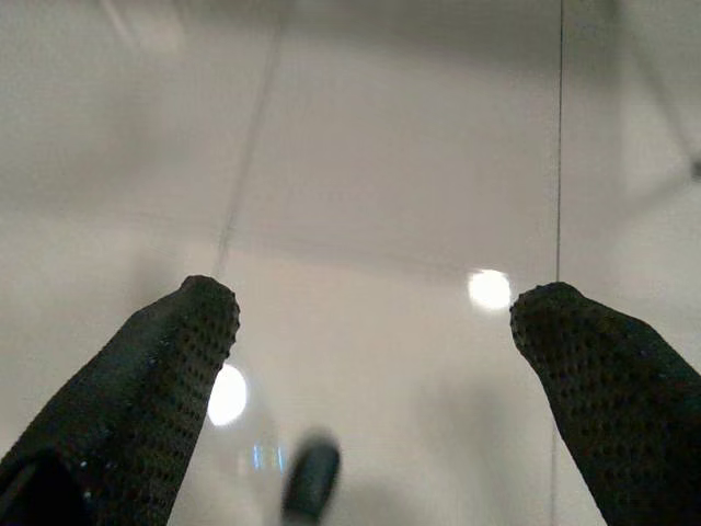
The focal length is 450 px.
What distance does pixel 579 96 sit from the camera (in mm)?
831

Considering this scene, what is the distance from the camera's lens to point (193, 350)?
80 millimetres

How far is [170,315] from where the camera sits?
0.080 m

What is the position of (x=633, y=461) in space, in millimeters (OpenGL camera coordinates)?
(44, -31, -67)

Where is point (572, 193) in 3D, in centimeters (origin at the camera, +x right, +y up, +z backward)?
(39.7, 11.6, -77.7)

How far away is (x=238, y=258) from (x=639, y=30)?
901 millimetres

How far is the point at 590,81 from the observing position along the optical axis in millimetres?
840

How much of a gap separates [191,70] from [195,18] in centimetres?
12.6

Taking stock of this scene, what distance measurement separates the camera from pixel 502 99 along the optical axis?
32.64 inches

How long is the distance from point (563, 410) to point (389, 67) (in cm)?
85.6

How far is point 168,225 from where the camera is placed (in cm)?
74.7

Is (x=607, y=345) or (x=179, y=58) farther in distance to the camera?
(x=179, y=58)

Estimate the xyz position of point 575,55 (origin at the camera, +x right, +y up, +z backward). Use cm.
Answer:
(44.5, 39.9, -85.5)

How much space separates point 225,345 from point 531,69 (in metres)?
0.926

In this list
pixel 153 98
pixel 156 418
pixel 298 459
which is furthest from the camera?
pixel 153 98

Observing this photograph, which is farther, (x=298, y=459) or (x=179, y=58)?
(x=179, y=58)

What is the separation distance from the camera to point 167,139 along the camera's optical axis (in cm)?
79.4

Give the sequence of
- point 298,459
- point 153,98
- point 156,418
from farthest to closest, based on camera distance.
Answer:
1. point 153,98
2. point 298,459
3. point 156,418

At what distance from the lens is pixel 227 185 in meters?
0.762

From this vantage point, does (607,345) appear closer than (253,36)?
Yes

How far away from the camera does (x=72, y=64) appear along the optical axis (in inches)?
32.82

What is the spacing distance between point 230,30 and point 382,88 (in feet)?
1.059

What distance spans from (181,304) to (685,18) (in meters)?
1.185
